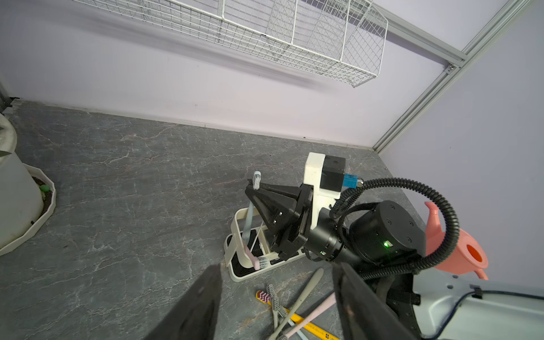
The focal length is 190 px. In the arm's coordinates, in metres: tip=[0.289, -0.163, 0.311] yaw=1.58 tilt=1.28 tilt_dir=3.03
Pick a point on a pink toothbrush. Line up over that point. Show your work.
Pink toothbrush: pixel (255, 261)
Where the gripper would land: (204, 339)
Offset right in the picture ≈ 0.042 m
Offset up in the picture ≈ 0.075 m
Picture right, in the arm's axes = (cos(yaw), sin(yaw)) = (cos(1.58), sin(1.58)) = (-0.009, 1.000)
Picture up, in the arm's axes = (-sin(yaw), cos(yaw)) = (-1.000, -0.009)
Move = offset right × picture right + offset up × picture up = 0.042 × (-0.009, 1.000) + 0.075 × (-1.000, -0.009) = (-0.075, 0.041) m
New position = tip + move = (0.289, -0.163) + (-0.075, 0.041) = (0.214, -0.122) m
Distance to move = √((-0.075)² + 0.041²) = 0.085 m
Lined up already (within 0.02 m)? 0.085 ≥ 0.02, so no
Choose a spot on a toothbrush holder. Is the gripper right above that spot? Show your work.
Toothbrush holder: pixel (234, 227)
Where the gripper would land: (204, 339)
Offset right in the picture ≈ 0.005 m
Offset up in the picture ≈ 0.124 m
Picture right, in the arm's axes = (cos(yaw), sin(yaw)) = (cos(1.58), sin(1.58)) = (-0.009, 1.000)
Picture up, in the arm's axes = (-sin(yaw), cos(yaw)) = (-1.000, -0.009)
Move = offset right × picture right + offset up × picture up = 0.005 × (-0.009, 1.000) + 0.124 × (-1.000, -0.009) = (-0.124, 0.004) m
New position = tip + move = (0.289, -0.163) + (-0.124, 0.004) = (0.165, -0.159) m
Distance to move = √((-0.124)² + 0.004²) = 0.124 m
Lined up (within 0.02 m)? 0.124 ≥ 0.02, so no
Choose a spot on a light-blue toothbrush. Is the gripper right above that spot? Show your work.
Light-blue toothbrush: pixel (248, 218)
Where the gripper would land: (204, 339)
Offset right in the picture ≈ 0.022 m
Offset up in the picture ≈ 0.130 m
Picture right, in the arm's axes = (cos(yaw), sin(yaw)) = (cos(1.58), sin(1.58)) = (-0.009, 1.000)
Picture up, in the arm's axes = (-sin(yaw), cos(yaw)) = (-1.000, -0.009)
Move = offset right × picture right + offset up × picture up = 0.022 × (-0.009, 1.000) + 0.130 × (-1.000, -0.009) = (-0.130, 0.021) m
New position = tip + move = (0.289, -0.163) + (-0.130, 0.021) = (0.159, -0.142) m
Distance to move = √((-0.130)² + 0.021²) = 0.132 m
Lined up (within 0.02 m)? 0.132 ≥ 0.02, so no
